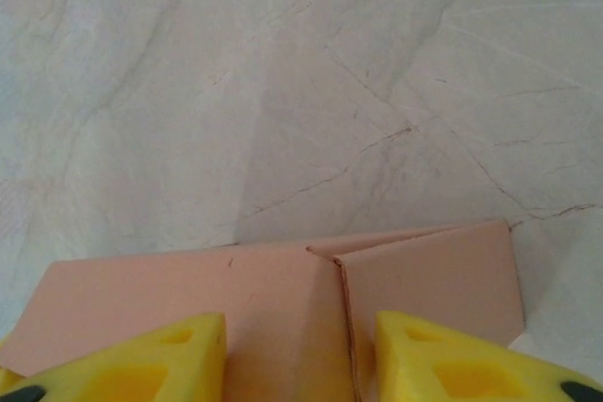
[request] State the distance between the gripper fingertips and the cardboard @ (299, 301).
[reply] 0.8 cm from the fingertips.
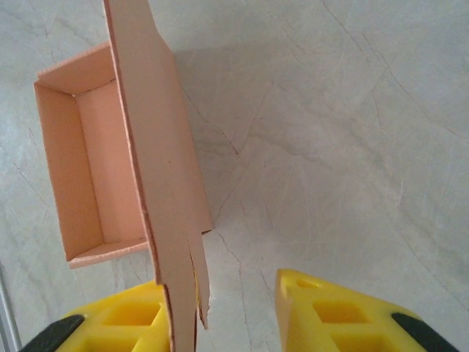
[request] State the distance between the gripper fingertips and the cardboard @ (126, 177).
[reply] 18.0 cm from the fingertips.
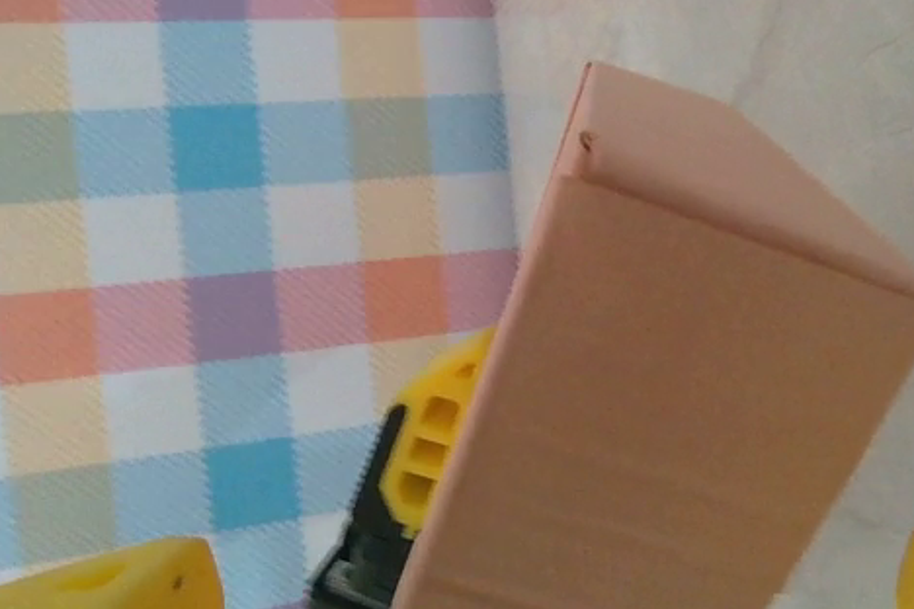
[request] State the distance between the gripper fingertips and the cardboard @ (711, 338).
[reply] 3.5 cm from the fingertips.
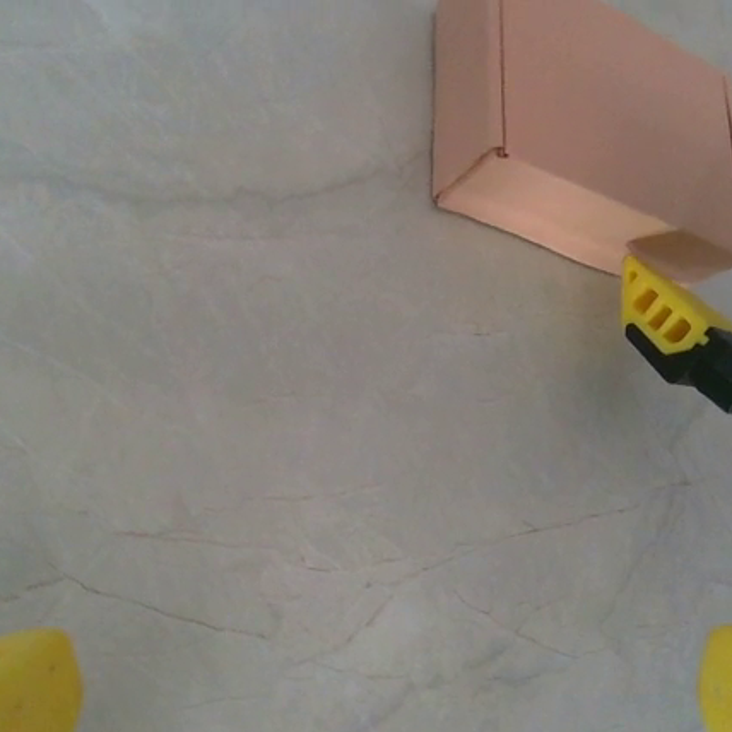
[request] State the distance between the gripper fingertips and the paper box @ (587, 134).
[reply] 23.7 cm from the fingertips.
